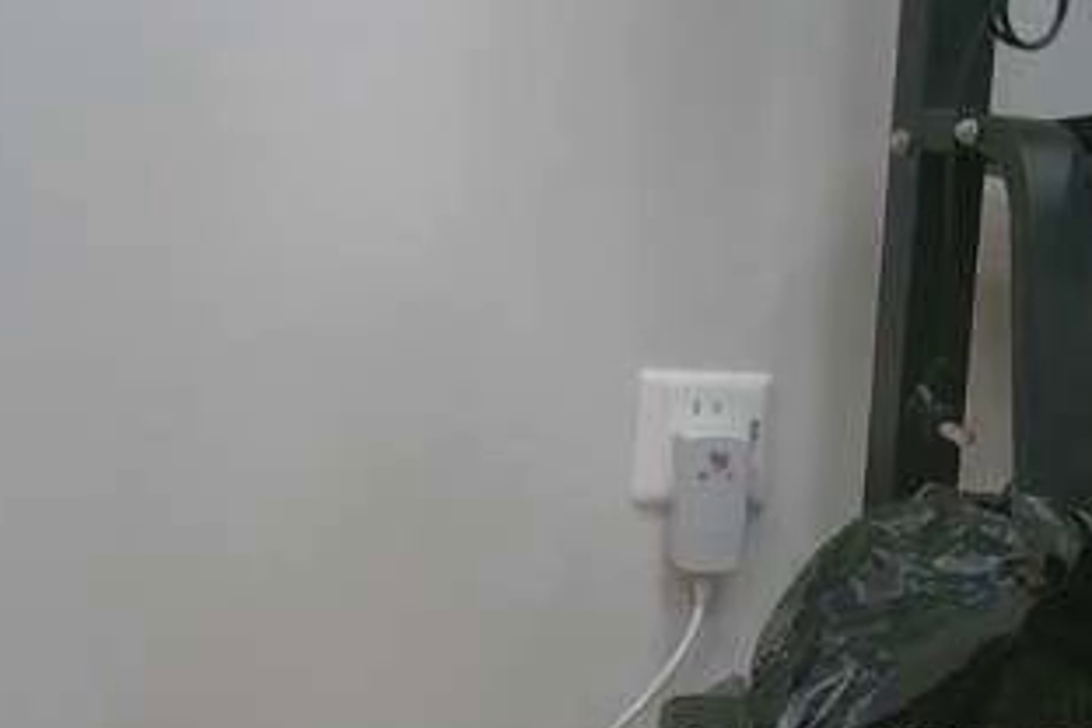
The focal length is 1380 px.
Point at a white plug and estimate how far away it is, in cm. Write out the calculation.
Pixel: (708, 526)
Edge pixels: (705, 576), (712, 433)
Apparent size = √((712 − 705)² + (576 − 433)²) = 143 px
Real size ≈ 8.8 cm
Depth = focal length × real size / apparent size = 1380 × 8.8 / 143 = 84.9 cm
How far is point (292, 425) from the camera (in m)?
0.81
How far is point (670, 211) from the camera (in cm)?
85.0
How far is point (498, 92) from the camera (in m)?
0.81
